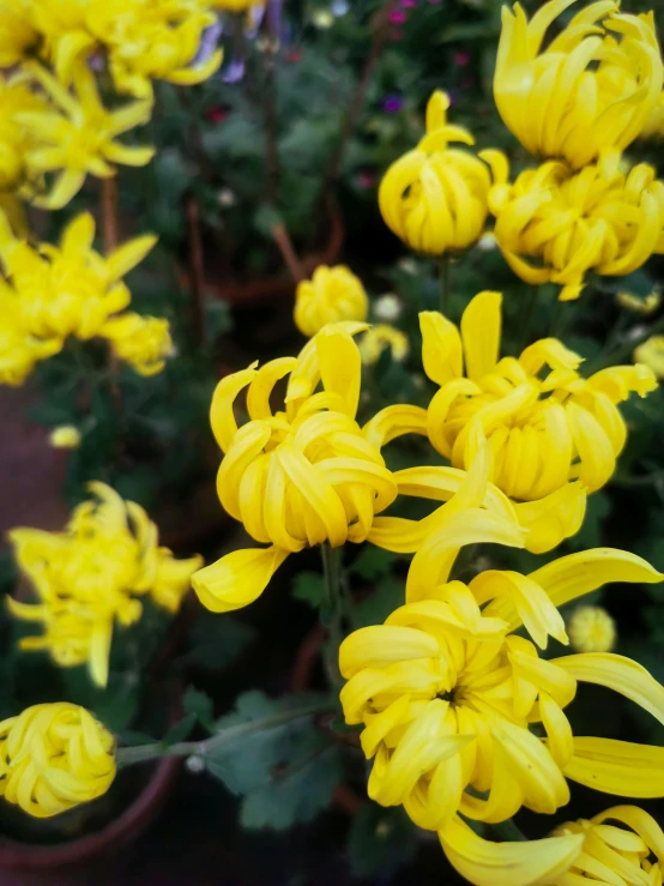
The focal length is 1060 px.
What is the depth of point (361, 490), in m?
0.37
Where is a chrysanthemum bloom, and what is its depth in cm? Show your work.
Pixel: (293, 465)
Edge pixels: (240, 607), (340, 324)
Span in the image = √((340 − 240)² + (607 − 324)²) = 300 px
True span ≈ 10.6 cm
Depth = focal length × true span ÷ span in the image = 1060 × 10.6 ÷ 300 = 37.5 cm
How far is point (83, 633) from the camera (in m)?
0.57
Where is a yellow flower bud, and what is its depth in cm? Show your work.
Pixel: (436, 188)
Edge pixels: (432, 254), (444, 92)
Span in the image = √((444 − 432)² + (254 − 92)²) = 162 px
True span ≈ 7.2 cm
Depth = focal length × true span ÷ span in the image = 1060 × 7.2 ÷ 162 = 47.1 cm
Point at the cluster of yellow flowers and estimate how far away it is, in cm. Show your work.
Pixel: (95, 579)
Edge pixels: (30, 649), (148, 517)
Span in the image = √((148 − 30)² + (649 − 517)²) = 177 px
True span ≈ 9.5 cm
Depth = focal length × true span ÷ span in the image = 1060 × 9.5 ÷ 177 = 56.9 cm
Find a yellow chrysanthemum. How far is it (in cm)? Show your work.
Pixel: (490, 691)
Edge pixels: (342, 693), (663, 688)
Span in the image = √((663 − 342)² + (693 − 688)²) = 321 px
True span ≈ 10.9 cm
Depth = focal length × true span ÷ span in the image = 1060 × 10.9 ÷ 321 = 36.0 cm
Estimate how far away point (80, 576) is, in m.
0.56
